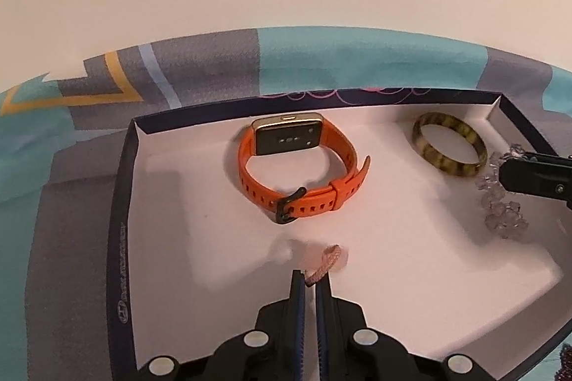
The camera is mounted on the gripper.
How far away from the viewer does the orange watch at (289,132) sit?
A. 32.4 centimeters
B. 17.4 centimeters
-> B
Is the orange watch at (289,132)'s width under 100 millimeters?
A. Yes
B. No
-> A
